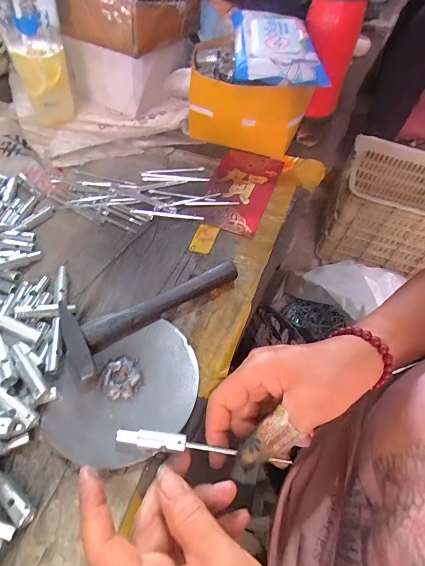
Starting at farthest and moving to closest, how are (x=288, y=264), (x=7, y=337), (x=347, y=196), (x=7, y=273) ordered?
(x=288, y=264), (x=347, y=196), (x=7, y=273), (x=7, y=337)

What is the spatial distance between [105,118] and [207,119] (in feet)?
0.563

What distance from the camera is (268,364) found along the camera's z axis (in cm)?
24.5

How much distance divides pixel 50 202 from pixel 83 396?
256mm

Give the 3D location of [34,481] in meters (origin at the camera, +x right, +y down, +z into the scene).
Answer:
(-0.129, 0.144, 0.236)

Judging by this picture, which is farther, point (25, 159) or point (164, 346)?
point (25, 159)

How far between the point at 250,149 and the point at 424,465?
444 mm

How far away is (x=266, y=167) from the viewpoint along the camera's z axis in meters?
0.475

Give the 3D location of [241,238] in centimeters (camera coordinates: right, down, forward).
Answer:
(3.5, -5.3, 38.9)

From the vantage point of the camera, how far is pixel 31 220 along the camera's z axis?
37.4 cm

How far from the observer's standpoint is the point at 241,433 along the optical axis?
25.7cm

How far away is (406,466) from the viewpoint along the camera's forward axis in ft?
0.766

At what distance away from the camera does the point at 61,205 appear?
1.309 ft

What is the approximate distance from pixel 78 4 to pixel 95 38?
0.037 metres

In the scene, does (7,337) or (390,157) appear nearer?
(7,337)

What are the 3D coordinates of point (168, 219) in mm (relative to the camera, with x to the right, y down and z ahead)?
(-53, -78, 397)

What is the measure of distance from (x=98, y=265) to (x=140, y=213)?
8.6cm

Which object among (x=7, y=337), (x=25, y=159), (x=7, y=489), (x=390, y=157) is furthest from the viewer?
(x=390, y=157)

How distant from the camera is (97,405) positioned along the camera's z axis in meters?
0.259

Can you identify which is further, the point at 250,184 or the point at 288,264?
the point at 288,264

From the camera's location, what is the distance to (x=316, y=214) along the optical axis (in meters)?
1.308

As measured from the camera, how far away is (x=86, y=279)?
1.114ft

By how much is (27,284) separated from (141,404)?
0.554 ft
